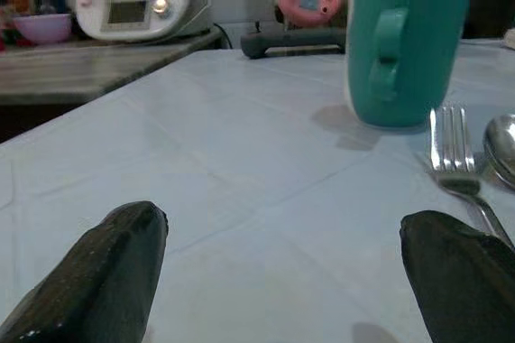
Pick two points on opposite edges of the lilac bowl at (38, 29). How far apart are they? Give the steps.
Physical span ≈ 12.9 cm
Edge pixels: (18, 31), (70, 27)
Apparent span = √((70 − 18)² + (31 − 27)²) = 52 px
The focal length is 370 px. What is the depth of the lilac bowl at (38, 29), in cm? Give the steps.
Distance = focal length × physical span / apparent span = 370 × 12.9 / 52 = 91.8 cm
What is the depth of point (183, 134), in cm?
31.7
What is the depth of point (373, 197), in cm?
20.8
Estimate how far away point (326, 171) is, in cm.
23.8
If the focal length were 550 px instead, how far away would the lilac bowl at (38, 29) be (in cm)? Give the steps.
Distance = focal length × physical span / apparent span = 550 × 12.9 / 52 = 136.4 cm
